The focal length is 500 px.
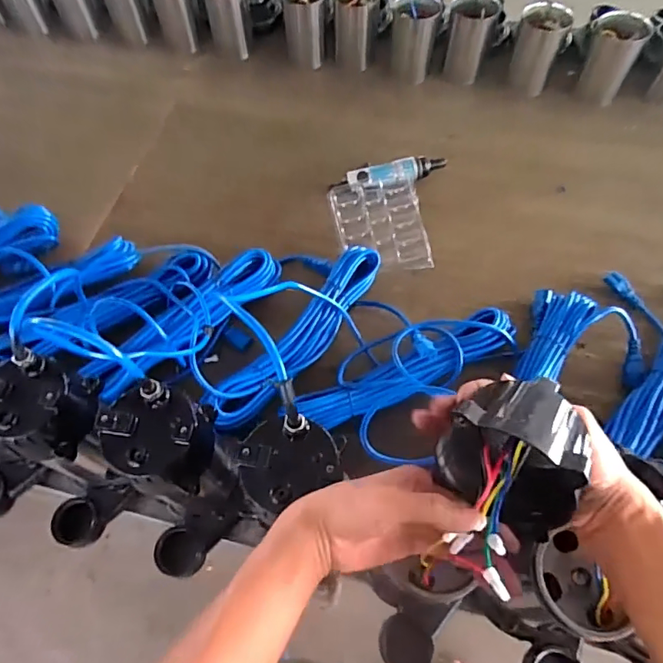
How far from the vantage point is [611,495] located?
14.51 inches

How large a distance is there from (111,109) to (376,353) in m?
0.798

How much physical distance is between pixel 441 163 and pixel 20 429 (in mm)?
763

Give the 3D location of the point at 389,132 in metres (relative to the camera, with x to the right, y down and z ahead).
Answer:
(0.111, -0.382, 0.959)

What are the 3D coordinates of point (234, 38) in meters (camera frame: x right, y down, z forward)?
(-0.217, -0.655, 1.104)

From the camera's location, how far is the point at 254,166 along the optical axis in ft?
2.930

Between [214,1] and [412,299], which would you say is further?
[214,1]

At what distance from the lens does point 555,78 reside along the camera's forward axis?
41.67 inches

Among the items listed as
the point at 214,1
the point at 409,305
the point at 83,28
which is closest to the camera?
the point at 409,305

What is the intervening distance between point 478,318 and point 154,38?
3.439 ft

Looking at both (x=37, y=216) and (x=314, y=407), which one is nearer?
(x=314, y=407)

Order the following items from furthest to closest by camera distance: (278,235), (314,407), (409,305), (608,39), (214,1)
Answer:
(214,1), (608,39), (278,235), (409,305), (314,407)

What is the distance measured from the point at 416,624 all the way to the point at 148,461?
0.340 metres

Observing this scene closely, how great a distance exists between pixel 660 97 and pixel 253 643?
1.189m

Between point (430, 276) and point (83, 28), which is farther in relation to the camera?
point (83, 28)

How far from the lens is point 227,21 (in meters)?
1.077

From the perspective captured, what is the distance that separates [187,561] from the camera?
1.843ft

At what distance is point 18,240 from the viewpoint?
2.606 ft

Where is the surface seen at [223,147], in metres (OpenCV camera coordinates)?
(-0.198, -0.335, 0.898)

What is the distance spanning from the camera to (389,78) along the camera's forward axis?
3.582 ft

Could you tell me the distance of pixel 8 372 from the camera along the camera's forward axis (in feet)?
1.514

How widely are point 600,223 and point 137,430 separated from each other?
2.625 ft

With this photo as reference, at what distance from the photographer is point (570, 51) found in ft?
3.585
